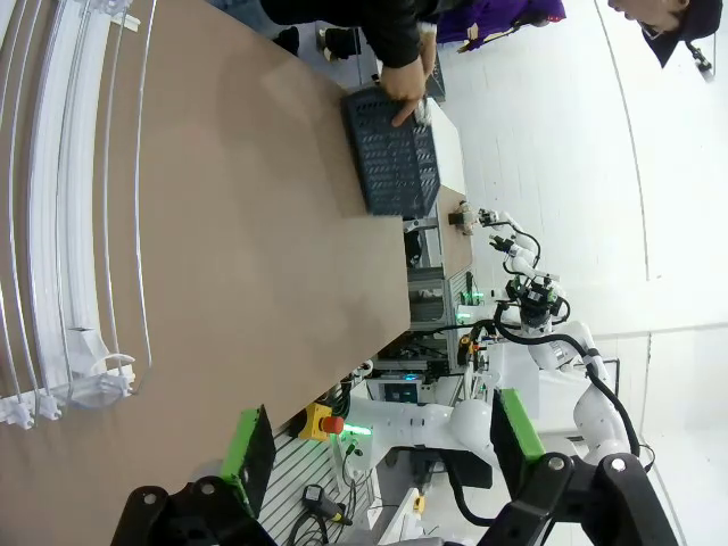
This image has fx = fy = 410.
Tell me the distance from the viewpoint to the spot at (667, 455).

Around 2.900 metres

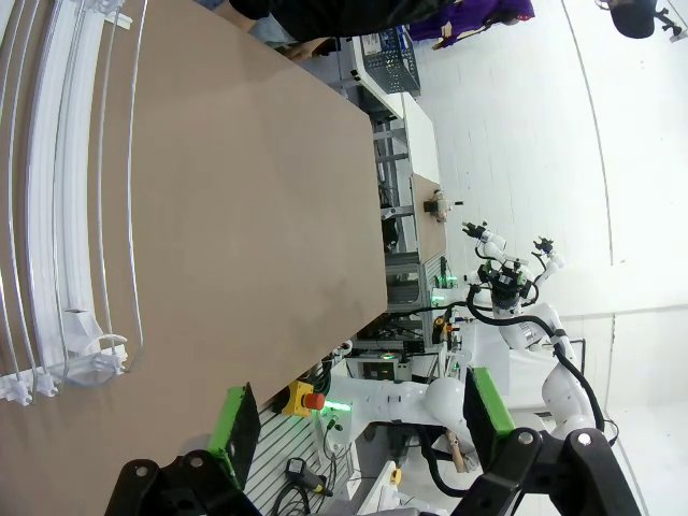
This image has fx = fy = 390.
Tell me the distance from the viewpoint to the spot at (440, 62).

Around 3.994 metres

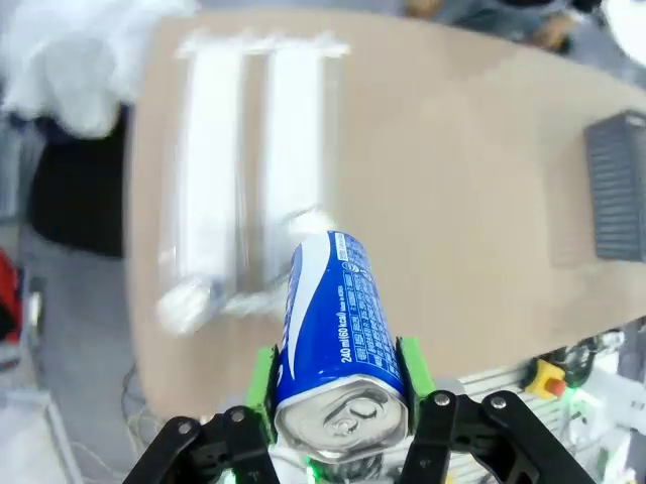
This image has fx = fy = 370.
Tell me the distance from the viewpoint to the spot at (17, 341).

Around 1.026 metres

